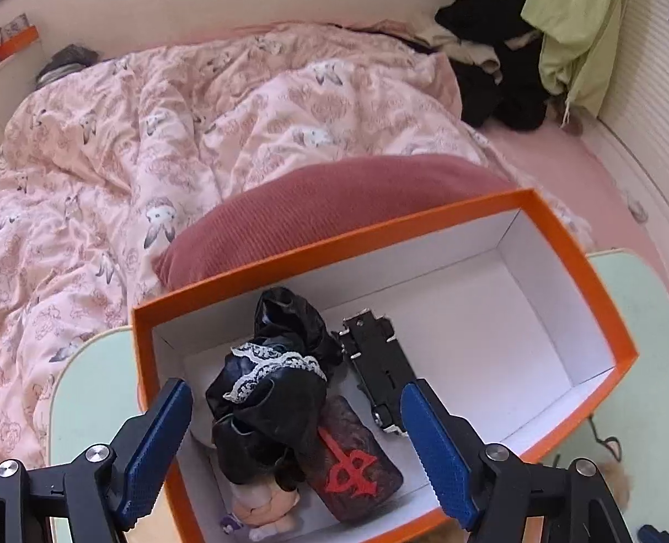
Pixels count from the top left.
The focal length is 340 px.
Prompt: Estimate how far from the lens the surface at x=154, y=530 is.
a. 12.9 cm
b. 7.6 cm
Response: a

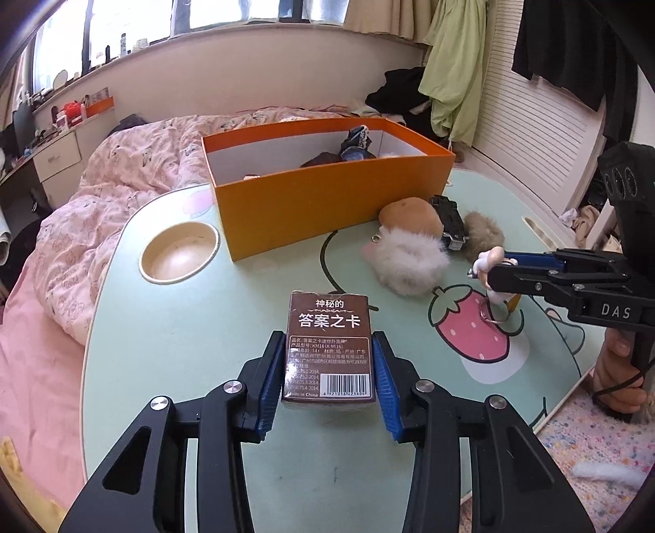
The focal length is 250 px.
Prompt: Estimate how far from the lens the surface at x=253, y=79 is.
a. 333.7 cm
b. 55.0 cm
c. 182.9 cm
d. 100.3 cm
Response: d

